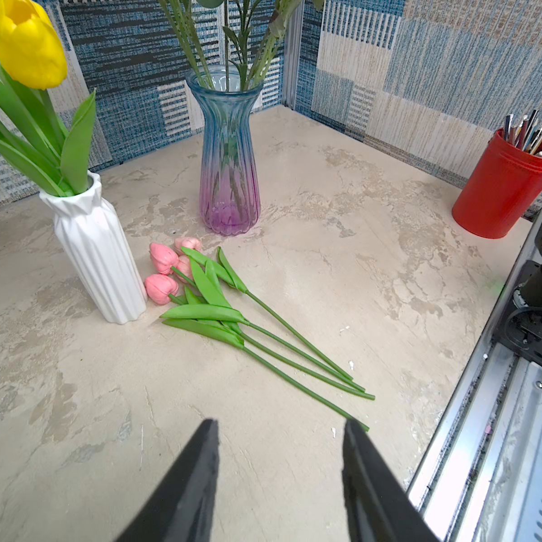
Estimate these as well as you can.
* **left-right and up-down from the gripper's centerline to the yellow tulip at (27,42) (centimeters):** left 13.8 / up 11.4
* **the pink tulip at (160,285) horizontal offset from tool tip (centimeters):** left 16.3
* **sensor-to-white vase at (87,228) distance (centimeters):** 29.2
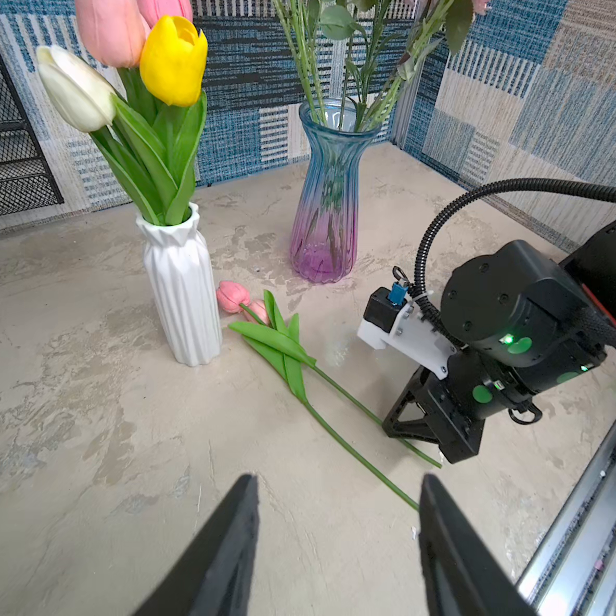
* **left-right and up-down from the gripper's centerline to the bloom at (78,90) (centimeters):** left 14.5 / up 9.5
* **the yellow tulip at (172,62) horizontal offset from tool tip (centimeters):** left 9.0
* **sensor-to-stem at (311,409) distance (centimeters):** 39.3
